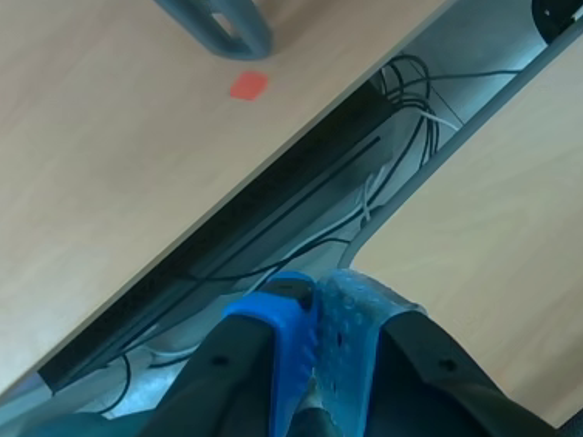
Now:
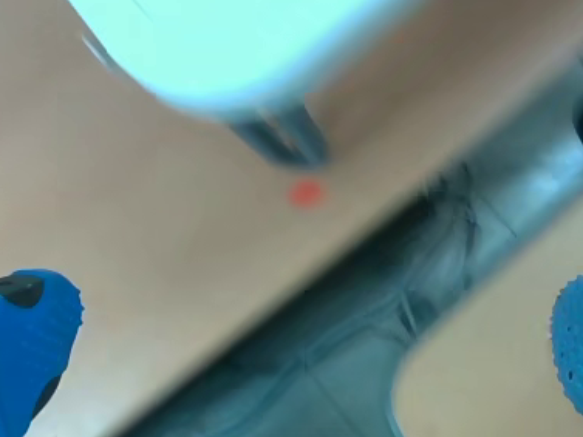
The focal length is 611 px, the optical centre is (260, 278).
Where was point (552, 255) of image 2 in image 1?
[501, 140]
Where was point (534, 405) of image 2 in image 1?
[481, 292]
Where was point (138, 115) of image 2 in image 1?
[69, 6]
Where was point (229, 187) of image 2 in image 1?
[170, 82]
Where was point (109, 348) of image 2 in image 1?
[55, 256]
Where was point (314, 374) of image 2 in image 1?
hidden
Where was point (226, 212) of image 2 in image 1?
[168, 109]
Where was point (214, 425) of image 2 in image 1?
[180, 342]
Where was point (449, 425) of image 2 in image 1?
hidden
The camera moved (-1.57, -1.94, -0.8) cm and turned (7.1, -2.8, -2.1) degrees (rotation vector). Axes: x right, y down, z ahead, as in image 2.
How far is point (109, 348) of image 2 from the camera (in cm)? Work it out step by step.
Same point in image 1: (55, 256)
Lens distortion: small
Corrected for the turn = (55, 256) rotated by (-7.1, 2.8, 2.1) degrees = (87, 325)
Parallax in y = 325 - 348 = -23 px
Pixels from centre = 325 - 278 = 47 px
Depth = (focal length * move down - pixels from centre * move ahead) / parallax = (611 * (-1.94) - 47 * (-0.8)) / (-23) = (-1185.34 - (-37.6)) / (-23) = -1147.74 / (-23) = 49.9 cm
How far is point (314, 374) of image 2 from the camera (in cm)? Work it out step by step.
Same point in image 1: hidden, so can't triangulate
Estimated depth: about 119.0 cm
